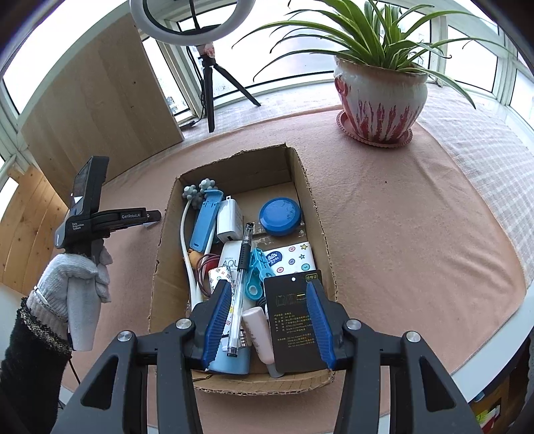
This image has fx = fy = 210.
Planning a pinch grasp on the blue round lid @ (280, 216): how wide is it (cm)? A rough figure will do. 5 centimeters.
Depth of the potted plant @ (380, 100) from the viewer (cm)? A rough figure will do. 21 centimeters.
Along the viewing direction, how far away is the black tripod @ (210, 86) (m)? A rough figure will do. 0.37 meters.
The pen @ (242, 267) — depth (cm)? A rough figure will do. 19 centimeters.
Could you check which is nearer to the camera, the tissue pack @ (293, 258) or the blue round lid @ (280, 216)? The tissue pack.
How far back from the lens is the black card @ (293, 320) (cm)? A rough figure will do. 16 centimeters.
